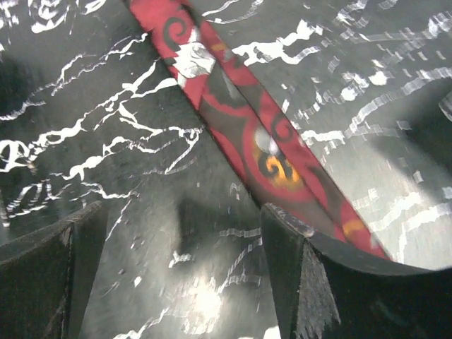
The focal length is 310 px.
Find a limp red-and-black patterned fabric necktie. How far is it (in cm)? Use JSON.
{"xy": [277, 167], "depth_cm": 20.0}
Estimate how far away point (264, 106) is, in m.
0.21
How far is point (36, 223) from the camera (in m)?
0.24
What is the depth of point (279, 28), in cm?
22.5
